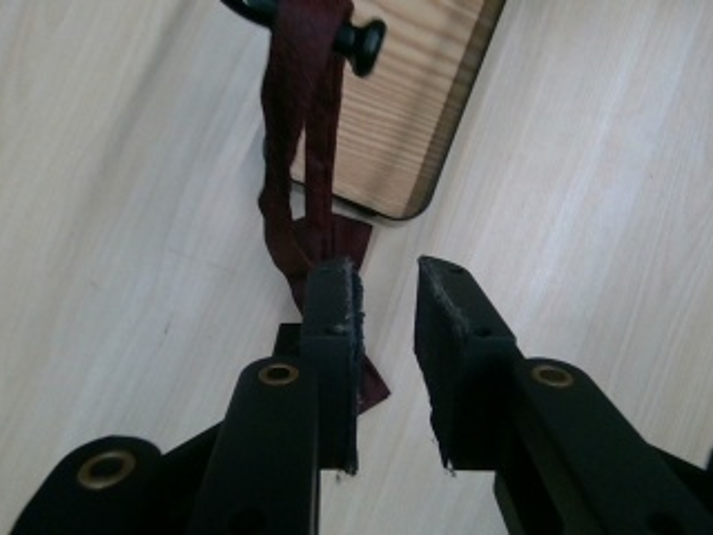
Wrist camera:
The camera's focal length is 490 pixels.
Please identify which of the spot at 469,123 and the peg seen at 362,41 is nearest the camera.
the peg seen at 362,41
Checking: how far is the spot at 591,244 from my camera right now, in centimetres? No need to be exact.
30 cm
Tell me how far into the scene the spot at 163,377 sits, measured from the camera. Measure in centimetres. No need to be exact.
29 cm
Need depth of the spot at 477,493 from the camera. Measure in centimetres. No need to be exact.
29 cm
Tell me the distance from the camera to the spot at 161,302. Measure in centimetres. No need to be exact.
29 cm
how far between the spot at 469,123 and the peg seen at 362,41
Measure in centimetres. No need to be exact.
21 cm
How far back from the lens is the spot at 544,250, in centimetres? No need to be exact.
30 cm
